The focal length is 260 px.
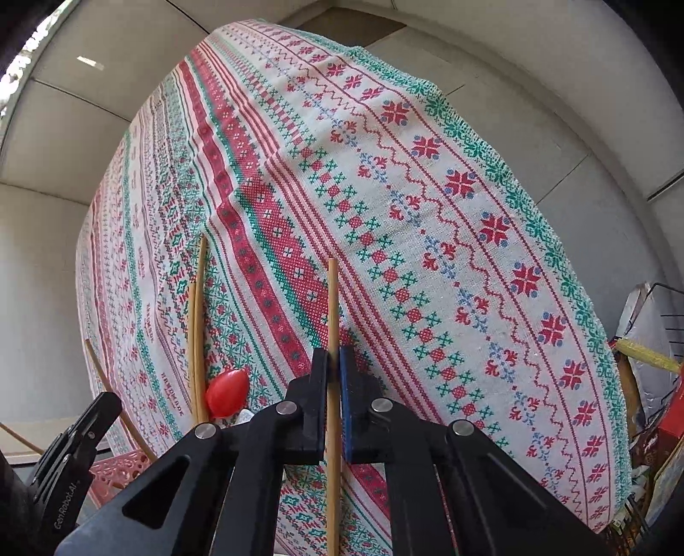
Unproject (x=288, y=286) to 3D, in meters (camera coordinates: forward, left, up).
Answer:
(0.147, 0.026, 0.001)

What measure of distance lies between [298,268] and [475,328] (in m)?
0.10

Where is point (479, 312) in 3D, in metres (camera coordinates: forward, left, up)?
(0.109, -0.068, -0.011)

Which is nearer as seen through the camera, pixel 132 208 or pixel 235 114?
pixel 235 114

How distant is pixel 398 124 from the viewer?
12.5 centimetres

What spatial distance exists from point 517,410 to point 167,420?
0.28m

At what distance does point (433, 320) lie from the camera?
118 millimetres

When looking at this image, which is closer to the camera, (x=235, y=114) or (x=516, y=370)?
(x=516, y=370)

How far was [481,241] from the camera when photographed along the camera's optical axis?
0.11 m

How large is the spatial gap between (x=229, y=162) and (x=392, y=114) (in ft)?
0.42

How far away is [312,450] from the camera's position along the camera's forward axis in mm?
65

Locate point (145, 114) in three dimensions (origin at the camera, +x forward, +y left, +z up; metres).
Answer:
(0.278, 0.314, 0.290)

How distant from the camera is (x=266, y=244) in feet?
0.51

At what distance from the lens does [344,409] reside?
82 mm

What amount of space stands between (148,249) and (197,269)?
0.347 ft

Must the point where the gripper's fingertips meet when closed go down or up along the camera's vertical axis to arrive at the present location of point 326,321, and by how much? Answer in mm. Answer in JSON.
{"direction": "up", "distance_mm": 19}

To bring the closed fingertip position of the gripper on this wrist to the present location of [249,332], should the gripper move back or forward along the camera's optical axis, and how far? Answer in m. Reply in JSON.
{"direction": "forward", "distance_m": 0.025}

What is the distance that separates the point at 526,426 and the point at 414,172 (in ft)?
0.48

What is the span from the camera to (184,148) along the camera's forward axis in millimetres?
209

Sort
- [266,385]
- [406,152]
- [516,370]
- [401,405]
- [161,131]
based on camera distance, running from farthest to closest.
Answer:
1. [161,131]
2. [266,385]
3. [406,152]
4. [516,370]
5. [401,405]

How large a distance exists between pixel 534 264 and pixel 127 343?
0.36 metres

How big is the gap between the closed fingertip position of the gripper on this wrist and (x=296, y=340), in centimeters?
2.7

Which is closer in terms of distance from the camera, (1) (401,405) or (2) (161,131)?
(1) (401,405)

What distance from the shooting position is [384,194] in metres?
0.13

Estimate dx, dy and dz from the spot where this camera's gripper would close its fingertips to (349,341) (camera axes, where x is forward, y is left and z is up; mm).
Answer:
(3, -7, 9)

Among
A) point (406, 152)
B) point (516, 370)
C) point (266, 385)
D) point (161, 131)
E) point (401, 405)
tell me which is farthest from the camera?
point (161, 131)

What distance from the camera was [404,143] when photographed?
12.6 cm
